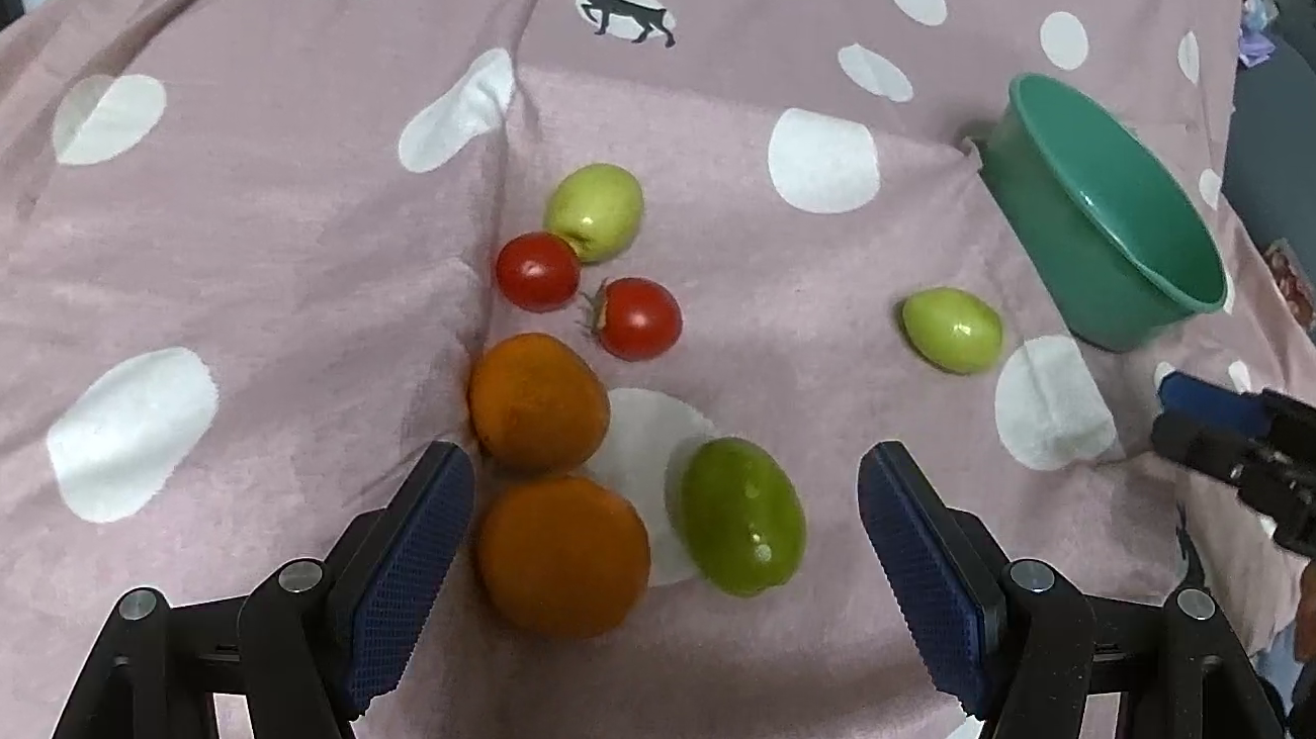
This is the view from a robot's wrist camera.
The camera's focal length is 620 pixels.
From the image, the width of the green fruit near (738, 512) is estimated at 1.4 inches.
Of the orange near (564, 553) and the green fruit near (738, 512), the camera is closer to the orange.
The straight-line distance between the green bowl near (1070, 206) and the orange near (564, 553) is 11.6 inches.
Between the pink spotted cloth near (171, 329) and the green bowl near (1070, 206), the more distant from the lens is the green bowl.
